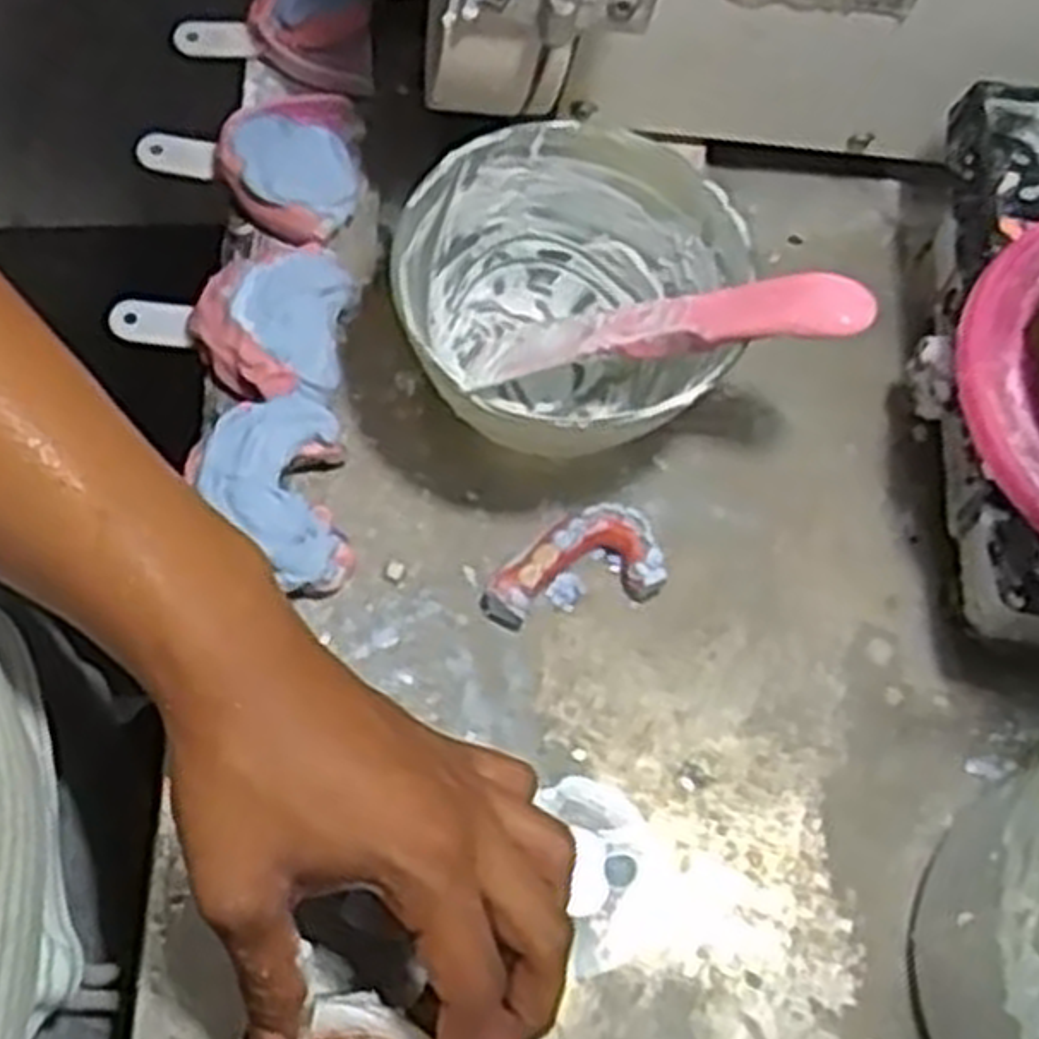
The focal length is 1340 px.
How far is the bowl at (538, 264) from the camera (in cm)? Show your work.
Endpoints: (388, 270), (758, 270)
Physical span ≈ 14.6 cm
Span in pixels = 758 - 388 = 370 px
Distance from the camera = focal length × physical span / span in pixels = 1340 × 14.6 / 370 = 52.9 cm
